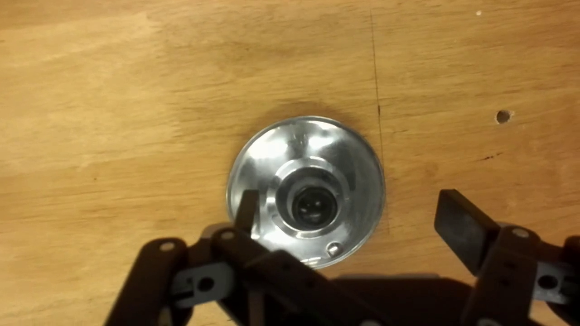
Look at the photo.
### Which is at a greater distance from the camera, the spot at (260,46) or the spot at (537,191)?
The spot at (537,191).

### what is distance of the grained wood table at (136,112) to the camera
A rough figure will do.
I'd estimate 184 mm.

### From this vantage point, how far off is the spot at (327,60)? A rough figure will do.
About 188 mm from the camera.

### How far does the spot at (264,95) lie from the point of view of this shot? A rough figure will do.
Close to 188 mm.

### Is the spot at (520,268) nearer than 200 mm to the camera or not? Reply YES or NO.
YES

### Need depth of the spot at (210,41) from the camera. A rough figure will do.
181 mm, roughly.

